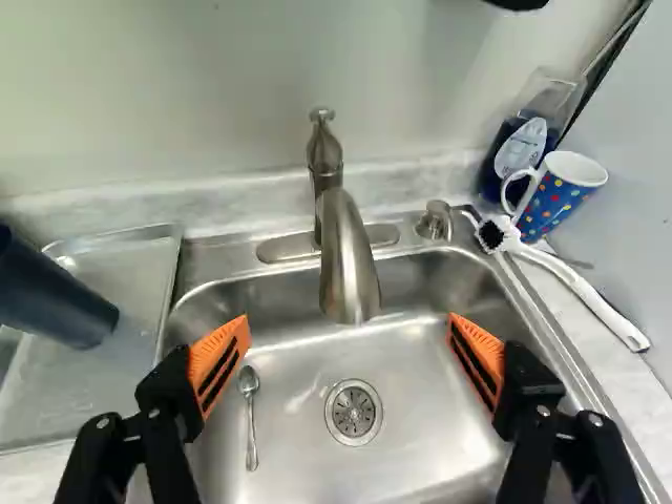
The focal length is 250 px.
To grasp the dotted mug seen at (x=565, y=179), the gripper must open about 94 millimeters.
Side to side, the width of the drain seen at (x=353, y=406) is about 117 millimeters.
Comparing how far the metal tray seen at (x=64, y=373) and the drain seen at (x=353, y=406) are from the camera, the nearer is the metal tray.
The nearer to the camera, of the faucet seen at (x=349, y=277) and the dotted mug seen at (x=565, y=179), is the faucet.
